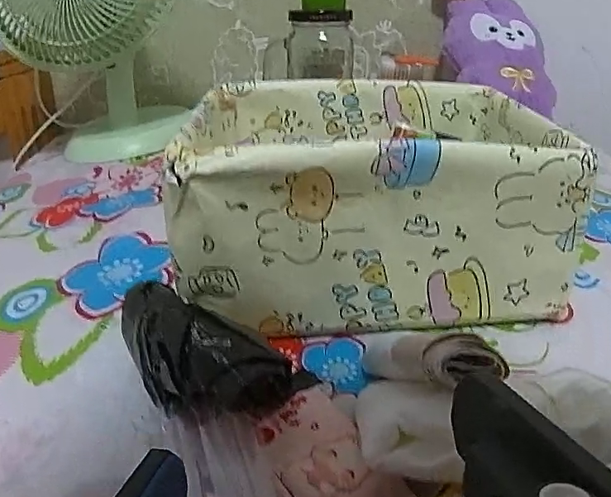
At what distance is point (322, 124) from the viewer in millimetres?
340

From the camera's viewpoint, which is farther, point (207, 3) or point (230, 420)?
point (207, 3)

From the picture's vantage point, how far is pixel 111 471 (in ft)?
0.597

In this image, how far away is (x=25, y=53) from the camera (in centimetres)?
44.3

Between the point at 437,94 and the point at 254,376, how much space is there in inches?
9.66

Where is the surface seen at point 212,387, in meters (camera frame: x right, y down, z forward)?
(-0.034, 0.048, 0.174)

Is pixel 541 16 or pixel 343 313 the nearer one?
pixel 343 313

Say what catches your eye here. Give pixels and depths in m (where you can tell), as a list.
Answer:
- white cloth [578, 408]: 0.129 m
- glass jar [318, 43]
- pink printed cloth [338, 481]: 0.165 m
- black plastic bag roll [199, 351]: 0.175 m
- pale-yellow cartoon fabric box [381, 226]: 0.218 m

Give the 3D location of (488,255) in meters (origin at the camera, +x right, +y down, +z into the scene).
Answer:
(0.084, 0.002, 0.225)

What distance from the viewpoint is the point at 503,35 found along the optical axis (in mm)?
567

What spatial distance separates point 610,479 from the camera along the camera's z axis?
57mm

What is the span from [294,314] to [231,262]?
4.2 cm

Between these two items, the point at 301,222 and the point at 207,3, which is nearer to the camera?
the point at 301,222

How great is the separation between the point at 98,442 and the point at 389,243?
0.155m

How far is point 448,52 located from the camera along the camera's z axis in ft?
1.991

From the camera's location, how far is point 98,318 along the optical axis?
0.274 metres

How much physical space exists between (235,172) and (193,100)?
54.2 cm

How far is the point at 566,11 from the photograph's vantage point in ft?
2.097
